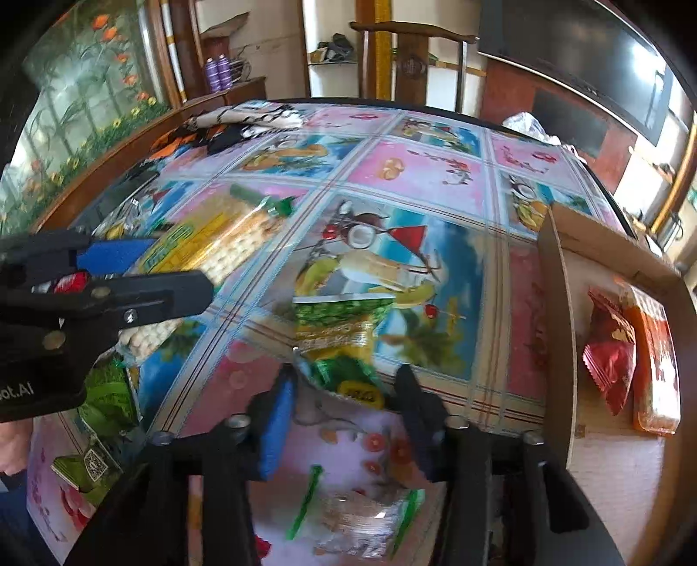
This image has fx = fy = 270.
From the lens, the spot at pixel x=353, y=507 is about 3.0 inches away.
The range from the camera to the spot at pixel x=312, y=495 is 3.3 inches.
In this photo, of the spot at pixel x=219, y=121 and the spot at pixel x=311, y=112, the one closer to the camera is the spot at pixel x=219, y=121.
